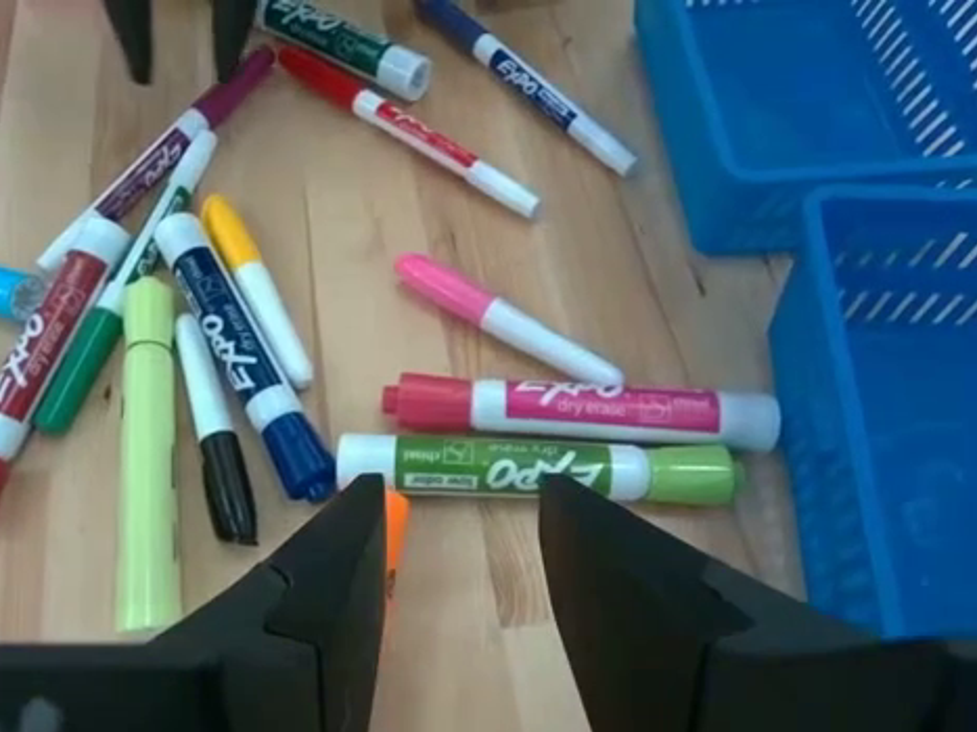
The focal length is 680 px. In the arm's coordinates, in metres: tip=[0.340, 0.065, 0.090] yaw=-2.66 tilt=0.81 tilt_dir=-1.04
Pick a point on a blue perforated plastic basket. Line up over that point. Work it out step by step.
Blue perforated plastic basket: pixel (816, 93)
Where the gripper would land: (454, 595)
Error right in the image ≈ 0.153 m
Error up in the image ≈ 0.194 m
Image right, in the arm's axes = (cos(yaw), sin(yaw)) = (cos(-2.66), sin(-2.66)) = (-0.886, -0.463)
Image up, in the arm's axes = (-sin(yaw), cos(yaw)) = (0.463, -0.886)
Move = error right × image right + error up × image up = 0.153 × (-0.886, -0.463) + 0.194 × (0.463, -0.886) = (-0.046, -0.243) m
Target = tip + move = (0.340, 0.065) + (-0.046, -0.243) = (0.294, -0.178) m
Distance to move = √((-0.046)² + (-0.243)²) = 0.247 m
Lined up before moving (within 0.02 m)? 0.247 ≥ 0.02, so no
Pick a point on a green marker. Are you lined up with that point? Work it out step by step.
Green marker: pixel (486, 467)
Where the gripper would land: (454, 595)
Error right in the image ≈ 0.010 m
Error up in the image ≈ 0.034 m
Image right, in the arm's axes = (cos(yaw), sin(yaw)) = (cos(-2.66), sin(-2.66)) = (-0.886, -0.463)
Image up, in the arm's axes = (-sin(yaw), cos(yaw)) = (0.463, -0.886)
Move = error right × image right + error up × image up = 0.010 × (-0.886, -0.463) + 0.034 × (0.463, -0.886) = (0.007, -0.035) m
Target = tip + move = (0.340, 0.065) + (0.007, -0.035) = (0.347, 0.030) m
Distance to move = √(0.007² + (-0.035)²) = 0.036 m
Lined up (within 0.02 m)? 0.036 ≥ 0.02, so no
